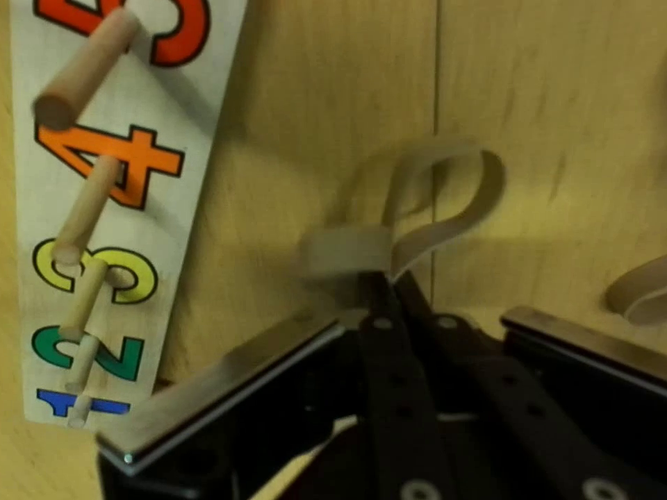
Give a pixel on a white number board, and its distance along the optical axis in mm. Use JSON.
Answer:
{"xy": [172, 230], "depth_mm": 161}

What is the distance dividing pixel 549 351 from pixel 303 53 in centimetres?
9.8

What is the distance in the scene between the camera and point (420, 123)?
154 mm

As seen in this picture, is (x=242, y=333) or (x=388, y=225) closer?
(x=388, y=225)

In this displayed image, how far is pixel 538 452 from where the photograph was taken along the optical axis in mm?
78

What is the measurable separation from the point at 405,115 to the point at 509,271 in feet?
0.257

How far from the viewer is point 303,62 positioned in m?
0.140

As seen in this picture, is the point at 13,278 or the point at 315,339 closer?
the point at 315,339

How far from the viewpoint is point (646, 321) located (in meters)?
0.214

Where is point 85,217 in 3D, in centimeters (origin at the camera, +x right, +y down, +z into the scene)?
(-6.0, -0.8, 12.0)

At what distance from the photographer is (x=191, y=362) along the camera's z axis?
0.723 feet

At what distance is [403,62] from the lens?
142 mm

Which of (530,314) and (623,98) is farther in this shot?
(623,98)

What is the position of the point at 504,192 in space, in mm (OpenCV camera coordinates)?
(54, -19, 168)

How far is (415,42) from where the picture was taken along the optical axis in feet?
0.455

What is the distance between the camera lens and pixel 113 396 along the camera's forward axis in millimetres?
216

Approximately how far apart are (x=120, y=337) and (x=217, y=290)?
1.68 inches

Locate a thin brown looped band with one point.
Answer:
(447,233)

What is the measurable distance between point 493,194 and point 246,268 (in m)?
0.089
